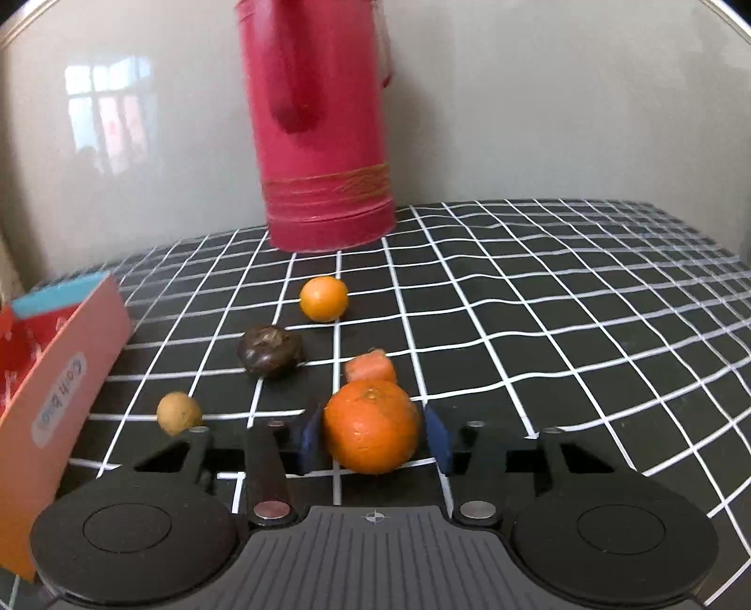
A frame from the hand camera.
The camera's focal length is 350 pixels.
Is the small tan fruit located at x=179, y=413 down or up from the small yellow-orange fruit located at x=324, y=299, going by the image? down
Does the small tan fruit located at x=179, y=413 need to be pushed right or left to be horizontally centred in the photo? right
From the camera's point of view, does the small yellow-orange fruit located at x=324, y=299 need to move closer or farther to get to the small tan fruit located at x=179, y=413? closer
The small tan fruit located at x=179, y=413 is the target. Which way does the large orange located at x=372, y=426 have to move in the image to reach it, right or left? left
